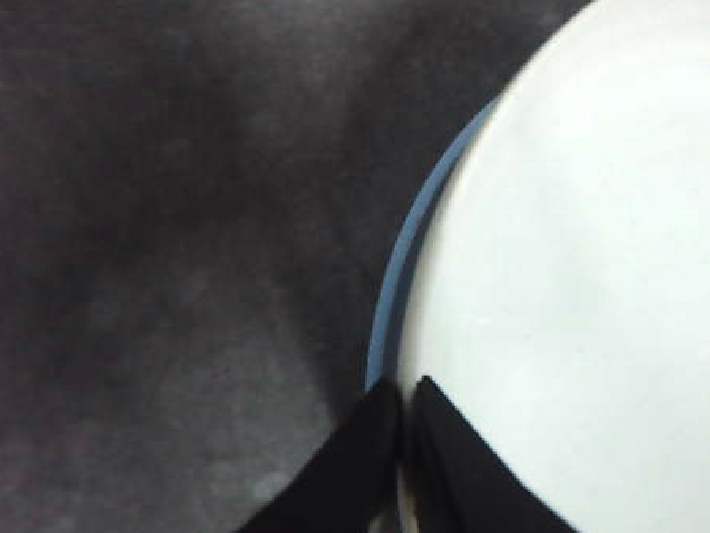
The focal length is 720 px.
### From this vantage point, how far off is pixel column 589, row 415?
14.6 centimetres

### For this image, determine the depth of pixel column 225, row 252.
18.2 centimetres

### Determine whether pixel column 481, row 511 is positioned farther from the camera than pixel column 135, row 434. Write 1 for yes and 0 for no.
0

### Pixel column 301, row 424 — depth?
18.4 centimetres

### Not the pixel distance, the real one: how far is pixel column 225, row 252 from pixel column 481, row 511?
11.5 centimetres

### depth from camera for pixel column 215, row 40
18.6 centimetres

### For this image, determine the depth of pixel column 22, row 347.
16.9 centimetres

